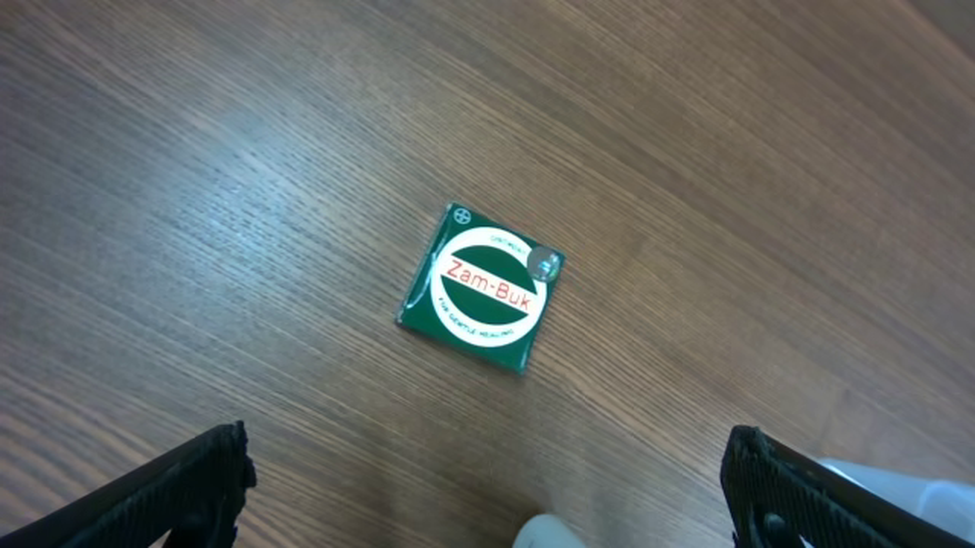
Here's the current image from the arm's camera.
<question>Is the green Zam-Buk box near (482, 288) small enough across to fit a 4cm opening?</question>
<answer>no</answer>
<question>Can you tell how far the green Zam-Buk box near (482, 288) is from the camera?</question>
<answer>22.9cm</answer>
